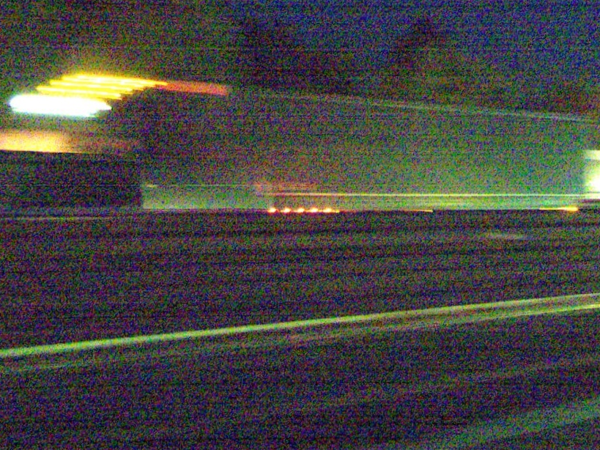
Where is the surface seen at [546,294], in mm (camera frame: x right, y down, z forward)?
(2265, 608, 6449)

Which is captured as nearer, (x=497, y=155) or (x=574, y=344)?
(x=574, y=344)

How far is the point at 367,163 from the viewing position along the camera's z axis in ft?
61.3

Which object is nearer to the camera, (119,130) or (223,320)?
(223,320)

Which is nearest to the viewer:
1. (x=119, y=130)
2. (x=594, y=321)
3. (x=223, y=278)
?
(x=223, y=278)

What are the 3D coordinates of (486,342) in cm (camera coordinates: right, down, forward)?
(165, 100, 630)

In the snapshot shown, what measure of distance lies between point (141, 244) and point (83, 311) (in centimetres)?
53

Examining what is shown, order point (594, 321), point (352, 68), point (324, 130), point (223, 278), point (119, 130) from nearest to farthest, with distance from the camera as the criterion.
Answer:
point (223, 278) → point (594, 321) → point (119, 130) → point (324, 130) → point (352, 68)

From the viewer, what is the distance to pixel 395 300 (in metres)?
5.77

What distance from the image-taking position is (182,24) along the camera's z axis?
93.9 feet

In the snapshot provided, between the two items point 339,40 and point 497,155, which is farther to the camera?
point 339,40

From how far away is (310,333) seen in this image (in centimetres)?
681

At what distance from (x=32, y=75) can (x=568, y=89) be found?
30621 mm

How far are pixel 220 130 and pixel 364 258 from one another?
11.9 meters

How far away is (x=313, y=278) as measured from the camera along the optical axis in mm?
5370

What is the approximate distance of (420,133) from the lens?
1956 cm

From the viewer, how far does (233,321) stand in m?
5.22

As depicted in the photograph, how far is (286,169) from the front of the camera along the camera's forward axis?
1771 centimetres

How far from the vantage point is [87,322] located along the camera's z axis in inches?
186

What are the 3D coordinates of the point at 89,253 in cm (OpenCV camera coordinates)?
(-131, 17, 470)

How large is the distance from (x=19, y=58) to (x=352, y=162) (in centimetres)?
1558

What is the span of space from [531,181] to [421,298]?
16.7 m

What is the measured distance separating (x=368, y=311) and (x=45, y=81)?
2716 centimetres
